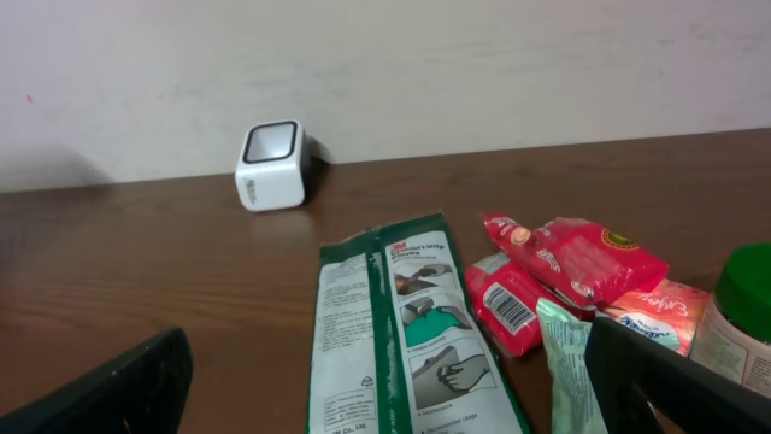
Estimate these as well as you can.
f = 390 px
1. wrist cam says up or down from the tool axis for the pale green packet at [580, 404]?
Down.
2. The pale green packet at [580, 404], left or right of the fingertips, and how much? Report lengths in mm.
Right: 105 millimeters.
3. remaining TCP advance to the red foil snack packet at [504, 289]? Report lengths in mm.
172 millimeters.
4. Would moving the gripper 30 millimeters in its pointing direction leave it still before the pale green packet at [580, 404]? True or false?
True.
5. State the lateral offset of the red foil snack packet at [504, 289] with respect to the gripper tips. Report lengths in mm.
Right: 90 millimeters.
6. how much left or right till im lined up with the barcode at [512, 314]
Report lengths in mm.
Right: 92 millimeters.
7. Is the barcode at [512, 314] still farther away than 80 millimeters along the line the tool tip is pointing? True or false?
True.
